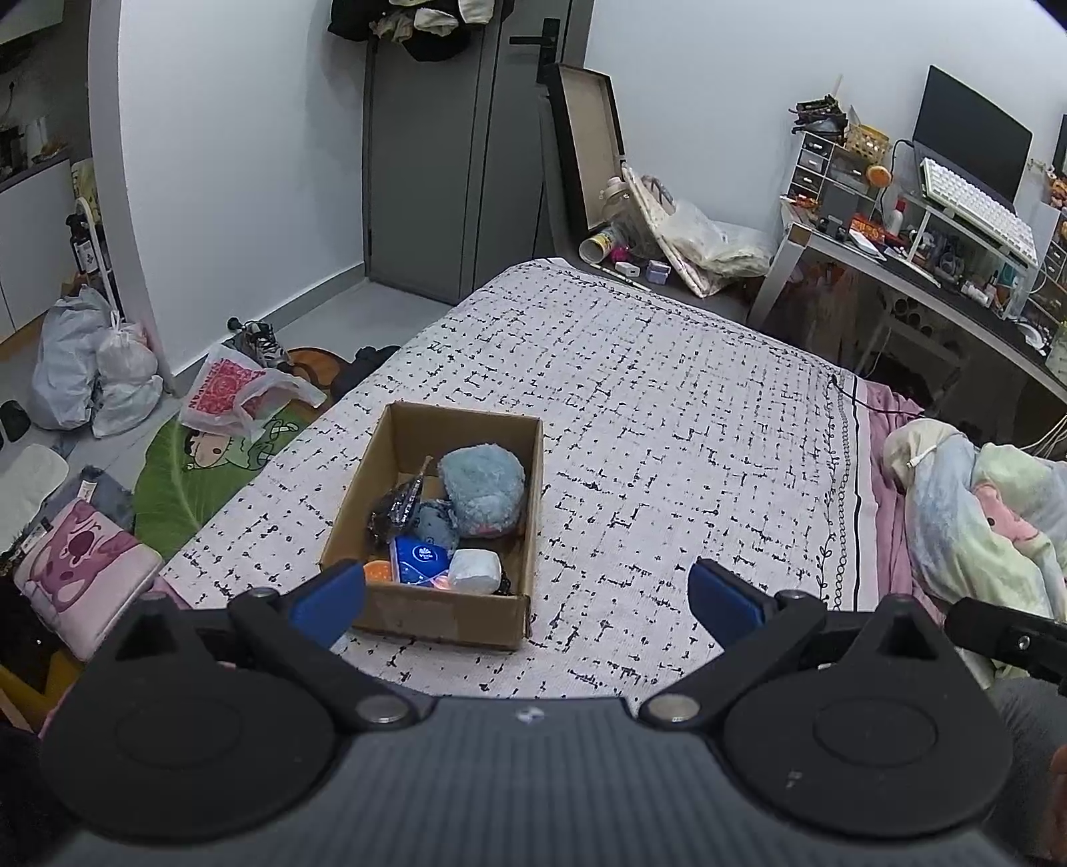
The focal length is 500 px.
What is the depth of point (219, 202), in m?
1.055
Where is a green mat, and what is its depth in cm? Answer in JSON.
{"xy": [194, 467], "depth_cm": 100.5}
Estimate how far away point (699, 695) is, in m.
0.063
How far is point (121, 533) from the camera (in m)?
0.755
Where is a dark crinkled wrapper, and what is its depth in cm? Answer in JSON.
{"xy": [395, 509], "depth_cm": 40.8}
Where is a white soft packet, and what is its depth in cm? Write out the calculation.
Position in the image: (475, 571)
Edges: (447, 572), (501, 572)
Size in the image = 501 - 447 = 54 px
Actual size ≈ 4.4 cm
Distance = focal length × actual size / size in the image = 500 × 4.4 / 54 = 40.7 cm
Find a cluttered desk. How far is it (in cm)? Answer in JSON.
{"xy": [934, 267], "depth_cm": 82.1}
